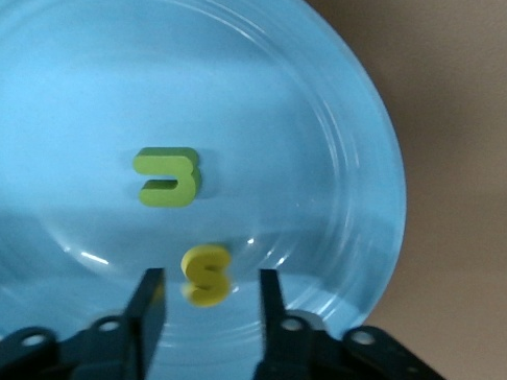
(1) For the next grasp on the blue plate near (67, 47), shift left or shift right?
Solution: left
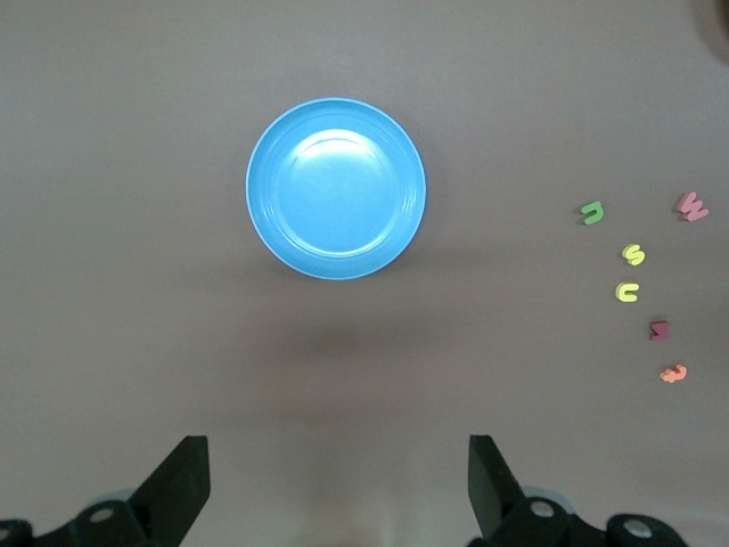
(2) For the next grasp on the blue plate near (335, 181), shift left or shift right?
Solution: left
